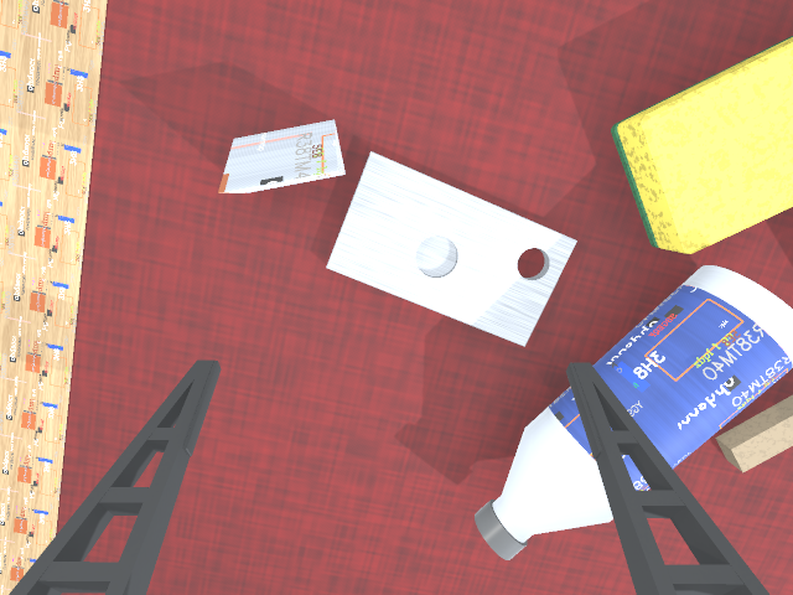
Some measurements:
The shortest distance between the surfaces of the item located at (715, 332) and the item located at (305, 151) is 17.2 cm.
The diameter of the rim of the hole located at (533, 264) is 1.8 cm.
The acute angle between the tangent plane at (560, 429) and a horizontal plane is 70 degrees.
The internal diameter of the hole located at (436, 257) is 2.4 cm.
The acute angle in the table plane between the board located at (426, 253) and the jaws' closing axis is 22 degrees.
